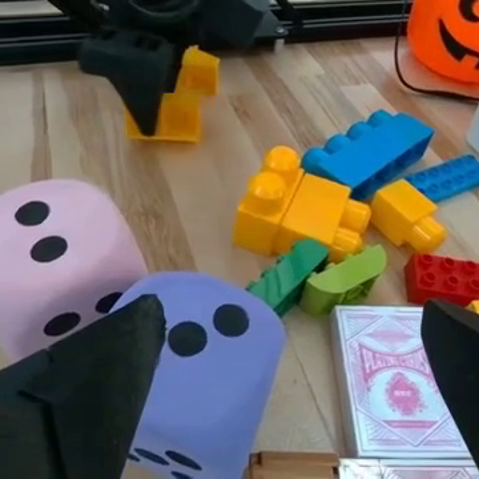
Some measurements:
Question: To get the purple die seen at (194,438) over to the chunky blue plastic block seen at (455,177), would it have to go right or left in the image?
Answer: Right

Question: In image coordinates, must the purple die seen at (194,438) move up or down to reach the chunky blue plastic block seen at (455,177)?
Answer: Up

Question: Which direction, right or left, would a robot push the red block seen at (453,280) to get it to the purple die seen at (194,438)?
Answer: Left

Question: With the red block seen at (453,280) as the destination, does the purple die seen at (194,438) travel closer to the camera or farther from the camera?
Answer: Farther

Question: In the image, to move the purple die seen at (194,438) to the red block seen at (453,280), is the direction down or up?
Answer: Up

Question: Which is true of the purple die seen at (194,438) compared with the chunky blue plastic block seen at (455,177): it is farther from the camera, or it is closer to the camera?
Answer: Closer

